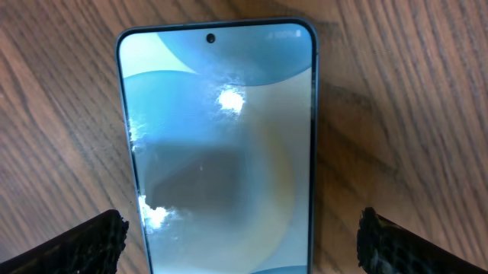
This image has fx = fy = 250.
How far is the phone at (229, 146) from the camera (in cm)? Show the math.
Physical span ≈ 7.5 cm
Edges: (129, 146), (315, 146)
Apparent span = 315 − 129 = 186 px
Distance from the camera = focal length × physical span / apparent span = 250 × 7.5 / 186 = 10.1 cm
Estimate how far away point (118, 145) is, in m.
0.113
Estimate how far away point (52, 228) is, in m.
0.126
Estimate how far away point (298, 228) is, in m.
0.104
